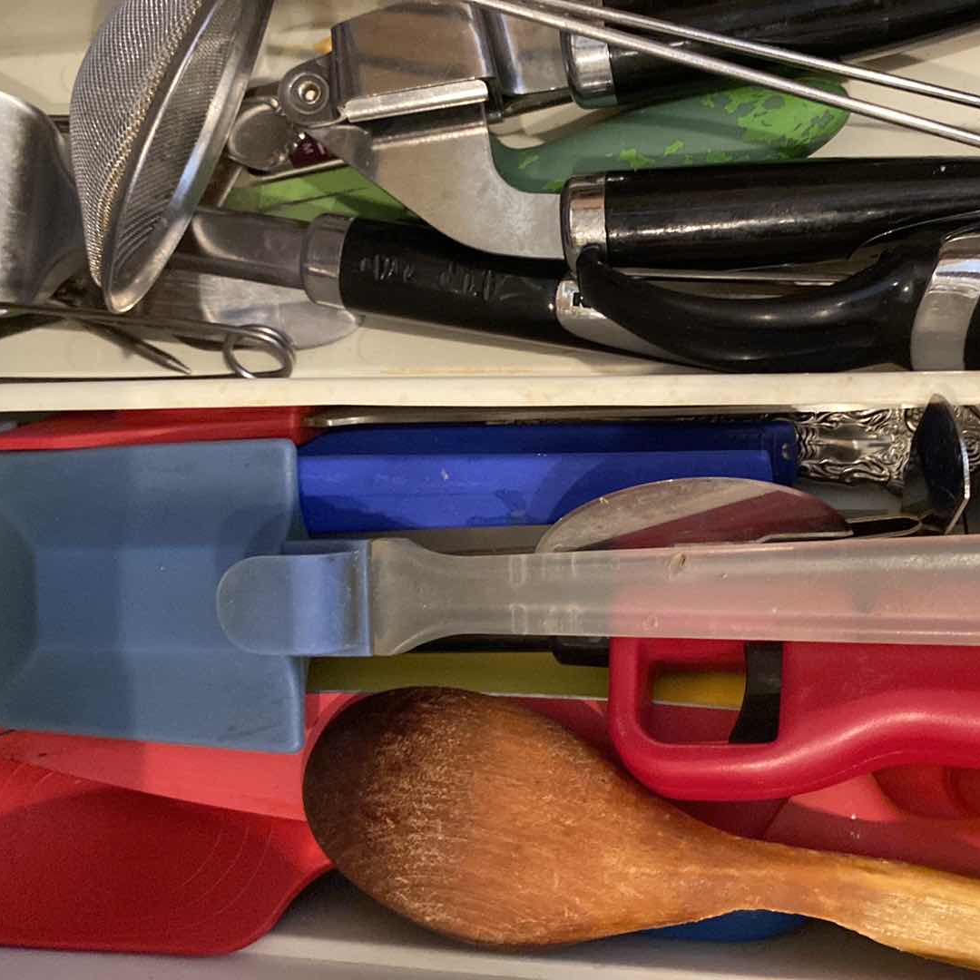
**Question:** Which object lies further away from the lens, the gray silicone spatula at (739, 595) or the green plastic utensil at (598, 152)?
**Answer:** green plastic utensil

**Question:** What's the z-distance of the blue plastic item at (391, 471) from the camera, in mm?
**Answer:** 265

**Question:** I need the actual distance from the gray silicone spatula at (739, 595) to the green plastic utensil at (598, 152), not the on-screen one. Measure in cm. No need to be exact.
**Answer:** 10

